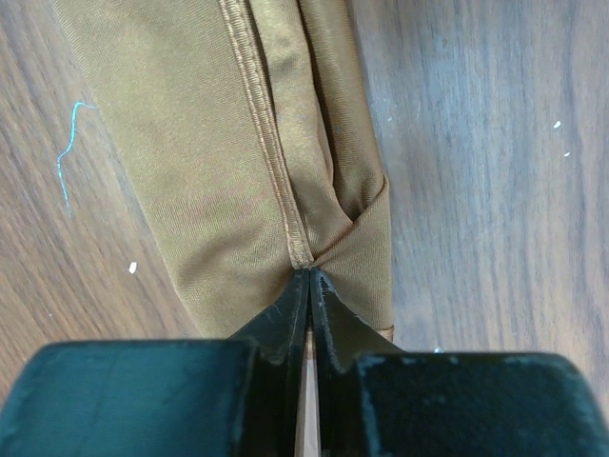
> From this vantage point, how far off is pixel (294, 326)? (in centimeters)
8.9
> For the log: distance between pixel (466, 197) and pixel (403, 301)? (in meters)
0.051
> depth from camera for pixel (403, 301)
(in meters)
0.161
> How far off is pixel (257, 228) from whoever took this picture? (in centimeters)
14.1
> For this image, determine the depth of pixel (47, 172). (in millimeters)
147
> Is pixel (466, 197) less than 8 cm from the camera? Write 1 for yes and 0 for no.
0
